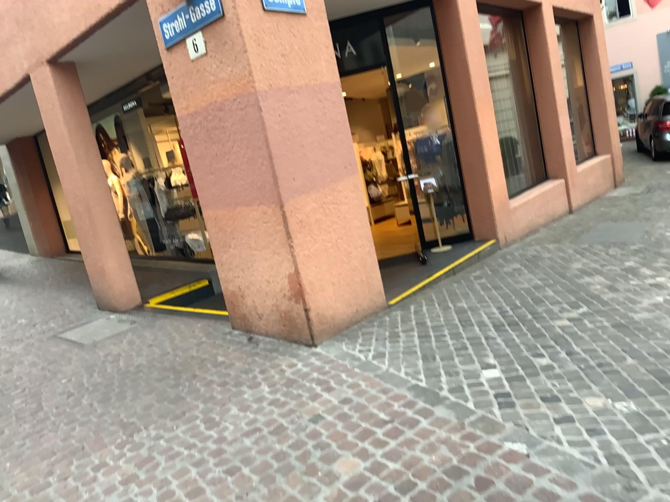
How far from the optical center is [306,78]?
13.7 feet

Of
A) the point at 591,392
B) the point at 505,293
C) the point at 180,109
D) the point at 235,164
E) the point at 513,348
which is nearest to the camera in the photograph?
the point at 591,392

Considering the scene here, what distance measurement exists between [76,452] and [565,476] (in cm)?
253

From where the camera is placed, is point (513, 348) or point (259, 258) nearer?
point (513, 348)

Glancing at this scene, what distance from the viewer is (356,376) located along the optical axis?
11.2 ft

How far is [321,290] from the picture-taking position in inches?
163

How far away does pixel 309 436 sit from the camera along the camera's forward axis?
2.81 meters

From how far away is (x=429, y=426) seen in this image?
105 inches

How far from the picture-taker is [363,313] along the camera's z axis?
4.50 metres

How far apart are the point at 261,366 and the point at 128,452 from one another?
1.08 meters

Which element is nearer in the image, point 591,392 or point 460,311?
point 591,392

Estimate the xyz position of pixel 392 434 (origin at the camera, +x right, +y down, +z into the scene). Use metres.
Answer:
(0.30, 0.87, 2.67)

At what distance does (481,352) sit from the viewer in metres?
3.46

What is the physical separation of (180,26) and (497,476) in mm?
3577

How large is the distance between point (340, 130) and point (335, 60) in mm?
603

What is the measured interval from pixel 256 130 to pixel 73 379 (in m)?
2.33

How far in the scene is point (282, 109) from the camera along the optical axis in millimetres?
3957

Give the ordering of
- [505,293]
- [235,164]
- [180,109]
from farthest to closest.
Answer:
[505,293]
[180,109]
[235,164]

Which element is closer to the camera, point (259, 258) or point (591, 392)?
point (591, 392)

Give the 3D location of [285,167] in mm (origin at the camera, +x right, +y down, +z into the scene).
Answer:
(-308, -591, 3955)

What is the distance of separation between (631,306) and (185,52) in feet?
12.1

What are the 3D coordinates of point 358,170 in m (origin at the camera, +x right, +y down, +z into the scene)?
(0.24, -0.67, 4.65)

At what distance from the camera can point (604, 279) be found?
4.72 m
